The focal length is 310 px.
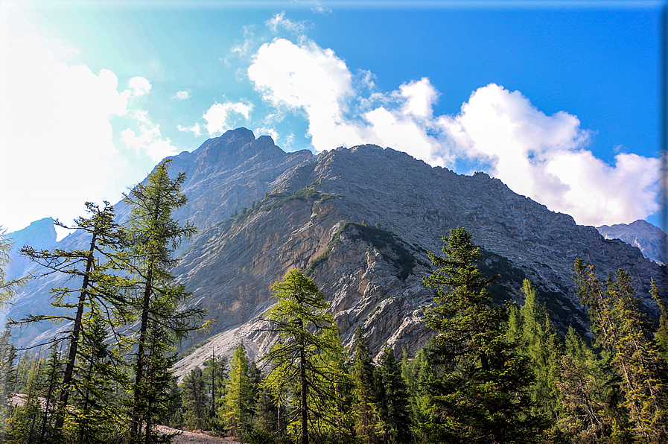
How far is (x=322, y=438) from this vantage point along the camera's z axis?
14.7 m

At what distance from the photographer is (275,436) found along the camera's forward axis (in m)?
15.1

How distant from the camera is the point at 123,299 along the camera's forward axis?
430 inches

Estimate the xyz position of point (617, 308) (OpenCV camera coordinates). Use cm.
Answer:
(2413, 738, 2644)

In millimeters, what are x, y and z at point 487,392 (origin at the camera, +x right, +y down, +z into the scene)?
(5729, 6354, 11609)

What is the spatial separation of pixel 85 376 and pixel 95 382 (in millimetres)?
548

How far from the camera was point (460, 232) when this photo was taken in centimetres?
1485

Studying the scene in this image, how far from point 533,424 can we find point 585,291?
2656 cm

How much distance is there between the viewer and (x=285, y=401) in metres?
13.5

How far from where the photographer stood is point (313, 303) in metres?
15.1

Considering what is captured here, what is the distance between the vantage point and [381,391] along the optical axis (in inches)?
1111

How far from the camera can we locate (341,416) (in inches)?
555

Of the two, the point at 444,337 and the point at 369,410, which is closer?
the point at 444,337

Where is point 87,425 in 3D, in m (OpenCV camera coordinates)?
(-7.39, 6.11, 9.32)

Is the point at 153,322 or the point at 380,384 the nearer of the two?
the point at 153,322

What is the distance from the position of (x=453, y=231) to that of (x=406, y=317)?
202 feet

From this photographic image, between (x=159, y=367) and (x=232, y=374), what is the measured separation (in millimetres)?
26869

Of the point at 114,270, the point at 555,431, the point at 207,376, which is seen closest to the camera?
the point at 114,270

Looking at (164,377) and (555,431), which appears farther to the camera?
(555,431)

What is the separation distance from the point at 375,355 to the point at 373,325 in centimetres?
722

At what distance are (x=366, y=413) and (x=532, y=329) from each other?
1038 inches

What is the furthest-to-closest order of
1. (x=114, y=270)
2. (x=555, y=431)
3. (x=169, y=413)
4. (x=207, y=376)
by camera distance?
1. (x=207, y=376)
2. (x=555, y=431)
3. (x=169, y=413)
4. (x=114, y=270)

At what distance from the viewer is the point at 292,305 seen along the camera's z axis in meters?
14.1
